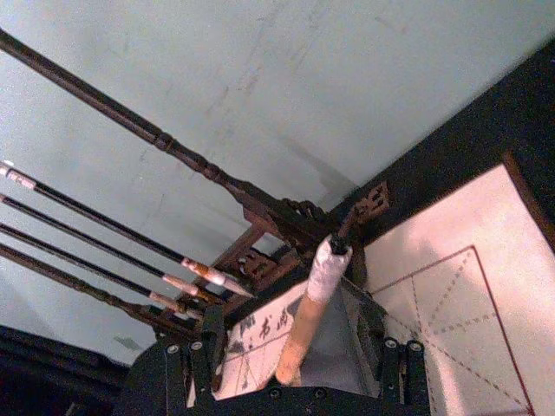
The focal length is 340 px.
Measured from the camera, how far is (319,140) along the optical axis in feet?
1.189

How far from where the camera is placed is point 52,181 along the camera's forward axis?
1.506 feet

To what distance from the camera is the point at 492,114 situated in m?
0.277

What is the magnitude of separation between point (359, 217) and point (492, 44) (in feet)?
0.613

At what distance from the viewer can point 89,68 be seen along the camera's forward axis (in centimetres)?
33.3

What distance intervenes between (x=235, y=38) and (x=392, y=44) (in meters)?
0.135

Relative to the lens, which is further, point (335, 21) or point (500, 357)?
point (335, 21)

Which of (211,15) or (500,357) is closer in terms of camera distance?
(500,357)

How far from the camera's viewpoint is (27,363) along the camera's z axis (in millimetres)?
842

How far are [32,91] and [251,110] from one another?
0.238 meters

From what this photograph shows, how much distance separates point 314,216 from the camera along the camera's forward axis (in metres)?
0.311

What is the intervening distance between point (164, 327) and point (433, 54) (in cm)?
41.0

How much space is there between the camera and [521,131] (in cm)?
24.4

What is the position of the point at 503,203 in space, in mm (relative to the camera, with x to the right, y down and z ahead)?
(151, -3, 224)

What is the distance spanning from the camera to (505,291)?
0.196 metres

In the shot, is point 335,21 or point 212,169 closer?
point 212,169

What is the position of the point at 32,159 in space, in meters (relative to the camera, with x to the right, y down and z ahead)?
(-0.312, -0.062, 0.434)

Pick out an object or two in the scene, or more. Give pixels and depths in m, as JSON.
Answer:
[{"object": "brush", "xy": [312, 303], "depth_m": 0.169}]
